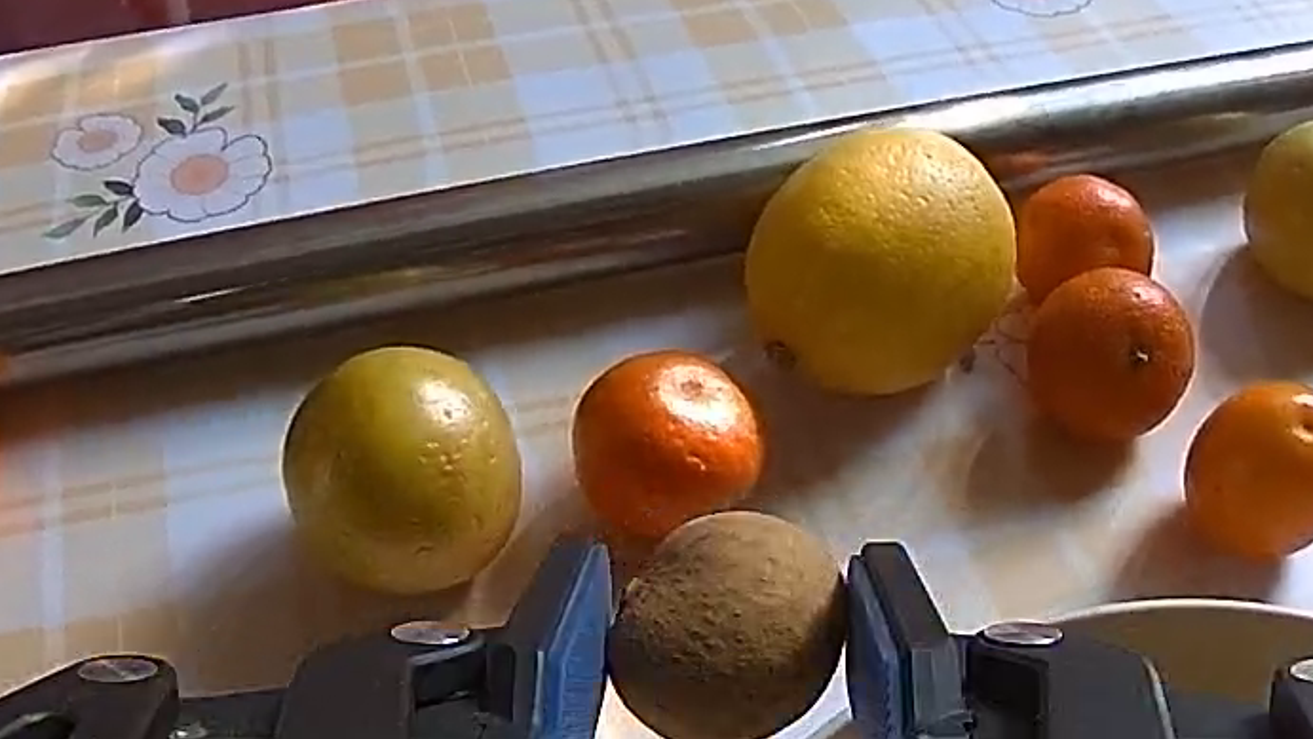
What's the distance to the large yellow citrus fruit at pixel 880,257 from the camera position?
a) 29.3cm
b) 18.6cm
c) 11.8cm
a)
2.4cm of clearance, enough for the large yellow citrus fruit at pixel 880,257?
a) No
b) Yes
a)
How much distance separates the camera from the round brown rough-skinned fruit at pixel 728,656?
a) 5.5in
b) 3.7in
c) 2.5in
a)
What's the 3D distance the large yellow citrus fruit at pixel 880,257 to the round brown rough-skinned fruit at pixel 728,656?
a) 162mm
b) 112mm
a)
